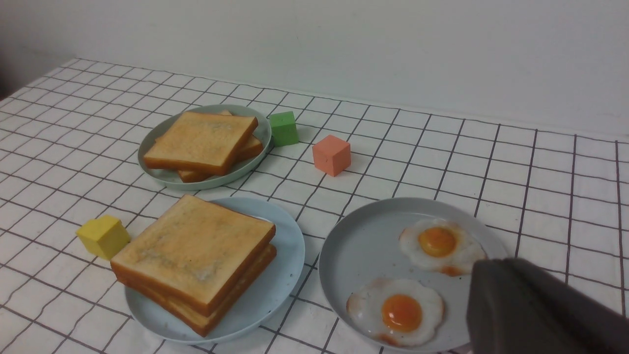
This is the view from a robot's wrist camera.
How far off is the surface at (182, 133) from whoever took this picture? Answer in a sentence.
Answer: In camera coordinates, the surface at (182, 133) has a depth of 62 centimetres.
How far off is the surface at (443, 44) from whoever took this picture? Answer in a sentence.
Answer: In camera coordinates, the surface at (443, 44) has a depth of 61 centimetres.
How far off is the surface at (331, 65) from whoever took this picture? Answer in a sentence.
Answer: In camera coordinates, the surface at (331, 65) has a depth of 71 centimetres.
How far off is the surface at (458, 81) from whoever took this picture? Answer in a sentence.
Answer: In camera coordinates, the surface at (458, 81) has a depth of 63 centimetres.
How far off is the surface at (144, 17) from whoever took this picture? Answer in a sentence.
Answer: In camera coordinates, the surface at (144, 17) has a depth of 81 centimetres.
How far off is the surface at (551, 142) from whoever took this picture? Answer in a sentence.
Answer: In camera coordinates, the surface at (551, 142) has a depth of 59 centimetres.
